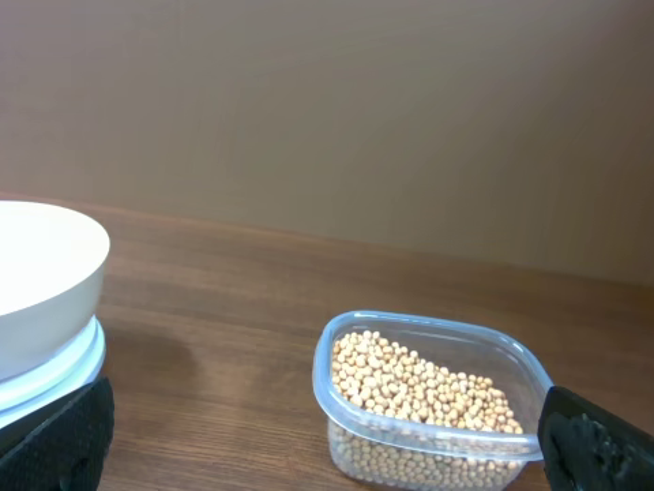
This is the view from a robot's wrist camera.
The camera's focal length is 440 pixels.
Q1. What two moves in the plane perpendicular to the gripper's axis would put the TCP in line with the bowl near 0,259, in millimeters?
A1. Left by 267 mm; down by 87 mm

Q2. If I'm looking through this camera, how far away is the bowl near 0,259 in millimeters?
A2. 354 mm

